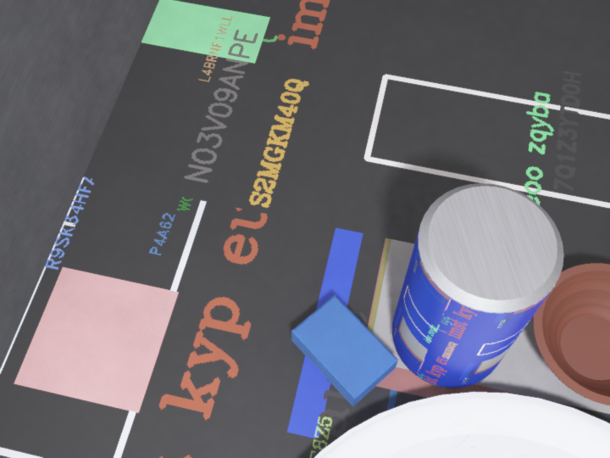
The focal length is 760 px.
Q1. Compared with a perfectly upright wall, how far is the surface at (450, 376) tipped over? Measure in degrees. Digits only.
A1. 0

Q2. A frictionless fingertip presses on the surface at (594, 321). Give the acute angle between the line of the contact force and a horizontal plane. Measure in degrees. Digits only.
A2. 90

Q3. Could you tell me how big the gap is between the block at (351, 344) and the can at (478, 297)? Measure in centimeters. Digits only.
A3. 0.5

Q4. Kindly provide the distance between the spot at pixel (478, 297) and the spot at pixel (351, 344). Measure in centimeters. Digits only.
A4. 11.6

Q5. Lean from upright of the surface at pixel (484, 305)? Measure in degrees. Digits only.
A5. 44

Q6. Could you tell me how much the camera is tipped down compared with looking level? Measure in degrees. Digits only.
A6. 62

